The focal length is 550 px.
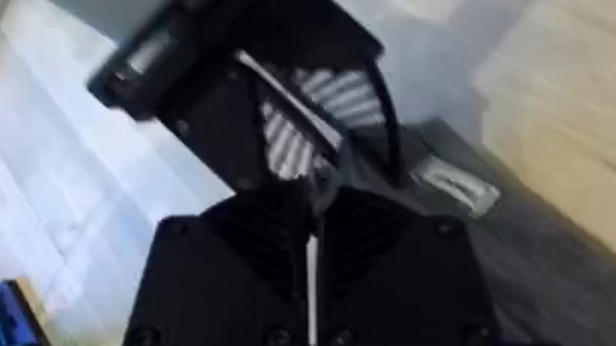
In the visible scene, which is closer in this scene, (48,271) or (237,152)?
(237,152)

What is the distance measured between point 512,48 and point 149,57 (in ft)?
0.673

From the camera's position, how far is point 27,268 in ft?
1.699

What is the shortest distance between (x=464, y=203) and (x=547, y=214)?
55mm

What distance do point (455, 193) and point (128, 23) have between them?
0.165 meters

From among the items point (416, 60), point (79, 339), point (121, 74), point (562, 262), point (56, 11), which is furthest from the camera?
point (56, 11)

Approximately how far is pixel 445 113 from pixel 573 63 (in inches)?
2.87

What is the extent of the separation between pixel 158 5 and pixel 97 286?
32.5cm

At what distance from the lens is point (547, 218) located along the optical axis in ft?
0.942

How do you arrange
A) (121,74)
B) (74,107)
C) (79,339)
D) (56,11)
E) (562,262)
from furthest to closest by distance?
(56,11) > (74,107) > (79,339) > (562,262) > (121,74)

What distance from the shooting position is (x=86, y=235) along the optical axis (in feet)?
1.575

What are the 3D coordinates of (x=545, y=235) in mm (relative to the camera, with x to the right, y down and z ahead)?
(120, 31, 281)

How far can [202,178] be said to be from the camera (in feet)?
1.376

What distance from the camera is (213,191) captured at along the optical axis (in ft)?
1.350

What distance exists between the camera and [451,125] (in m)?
0.323

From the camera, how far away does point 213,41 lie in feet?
0.704

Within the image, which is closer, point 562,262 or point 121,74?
point 121,74

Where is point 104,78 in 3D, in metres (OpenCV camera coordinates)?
(-0.079, -0.037, 0.213)

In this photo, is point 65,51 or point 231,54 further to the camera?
point 65,51

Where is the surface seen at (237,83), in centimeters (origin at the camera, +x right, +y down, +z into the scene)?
(-2.9, -3.7, 22.3)

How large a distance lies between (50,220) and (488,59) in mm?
409

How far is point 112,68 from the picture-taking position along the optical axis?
21.1 cm

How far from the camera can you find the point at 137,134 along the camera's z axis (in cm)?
46.6
